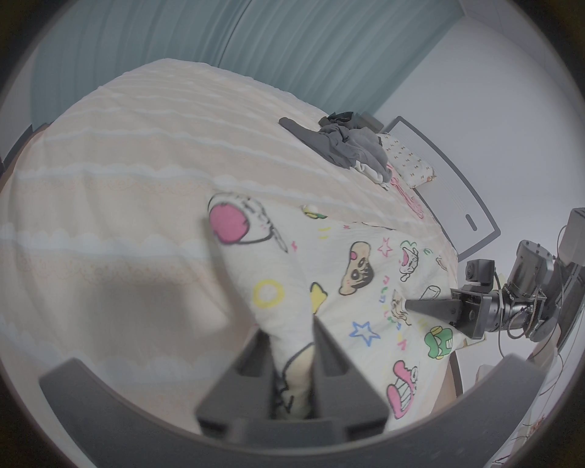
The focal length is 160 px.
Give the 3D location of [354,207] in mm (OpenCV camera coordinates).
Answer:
(109, -47, 263)

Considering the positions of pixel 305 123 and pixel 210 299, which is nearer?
pixel 210 299

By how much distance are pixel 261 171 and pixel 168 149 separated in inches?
4.40

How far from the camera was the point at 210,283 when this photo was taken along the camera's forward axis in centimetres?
9.4

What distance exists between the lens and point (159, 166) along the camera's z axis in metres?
0.12

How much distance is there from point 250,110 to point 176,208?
0.32m

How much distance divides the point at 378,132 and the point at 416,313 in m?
1.91

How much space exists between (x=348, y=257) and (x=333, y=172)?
0.24m

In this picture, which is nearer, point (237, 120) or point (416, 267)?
point (416, 267)

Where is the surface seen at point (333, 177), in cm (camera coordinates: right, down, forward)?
(8.2, -11.1, 29.2)

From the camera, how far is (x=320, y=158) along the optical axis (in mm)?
316

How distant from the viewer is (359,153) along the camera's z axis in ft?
1.27

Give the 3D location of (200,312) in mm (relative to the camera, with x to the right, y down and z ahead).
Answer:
(-55, 48, 81)

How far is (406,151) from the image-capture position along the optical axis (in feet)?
3.79

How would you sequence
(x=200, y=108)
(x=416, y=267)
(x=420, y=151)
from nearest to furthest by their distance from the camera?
(x=416, y=267) → (x=200, y=108) → (x=420, y=151)

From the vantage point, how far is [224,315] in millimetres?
88

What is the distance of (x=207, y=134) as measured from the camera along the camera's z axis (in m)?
0.18

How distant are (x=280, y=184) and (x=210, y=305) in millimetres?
154

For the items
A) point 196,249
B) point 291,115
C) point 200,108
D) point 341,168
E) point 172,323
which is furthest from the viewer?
point 291,115

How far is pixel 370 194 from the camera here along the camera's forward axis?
14.21 inches

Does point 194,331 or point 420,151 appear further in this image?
point 420,151

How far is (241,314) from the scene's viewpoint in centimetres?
9.3

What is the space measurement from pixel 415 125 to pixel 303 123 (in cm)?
157.6
